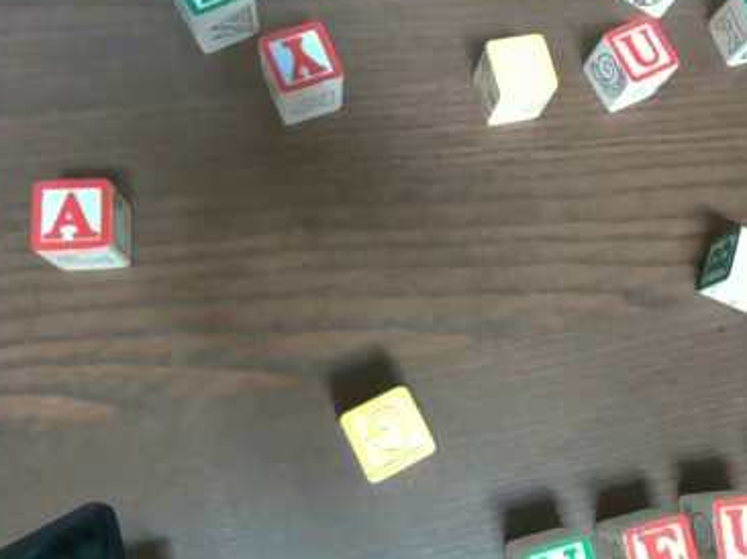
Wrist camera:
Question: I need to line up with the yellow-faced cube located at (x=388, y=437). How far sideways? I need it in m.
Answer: left: 0.019

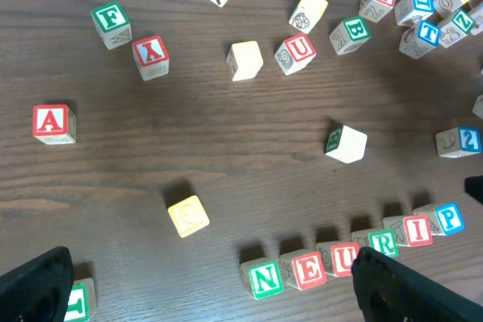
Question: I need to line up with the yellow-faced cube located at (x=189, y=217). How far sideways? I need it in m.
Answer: left: 0.019

